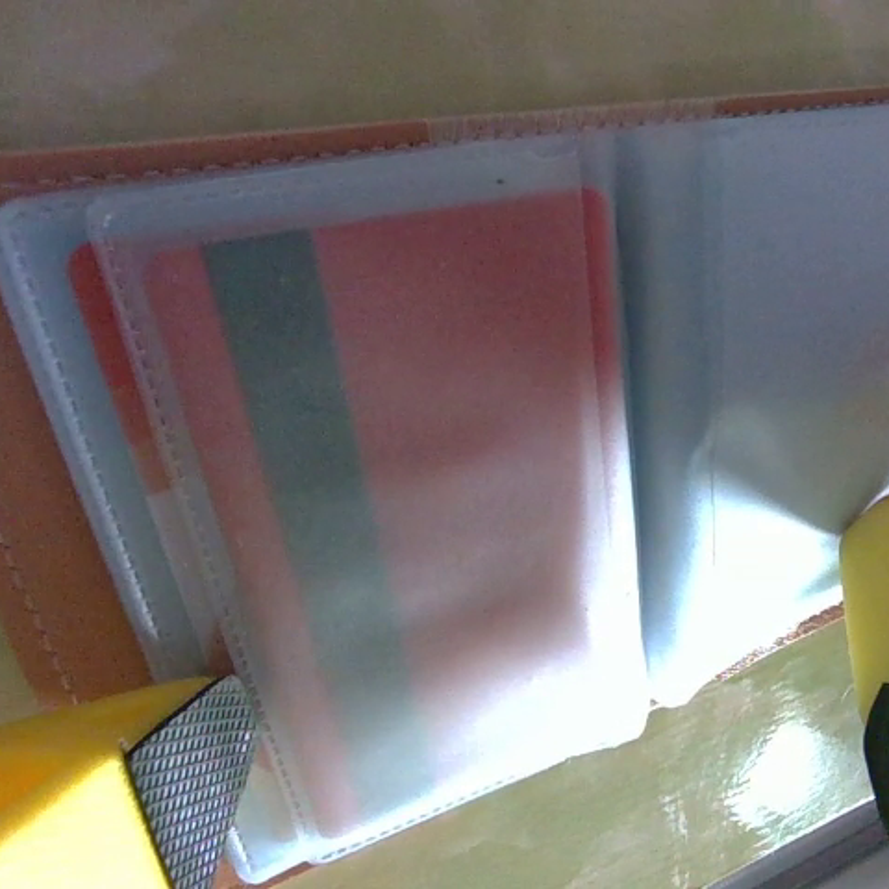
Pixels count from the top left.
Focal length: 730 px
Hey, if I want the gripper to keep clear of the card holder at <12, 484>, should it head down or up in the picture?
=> down
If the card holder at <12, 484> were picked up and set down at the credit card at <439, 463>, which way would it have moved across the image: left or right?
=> right
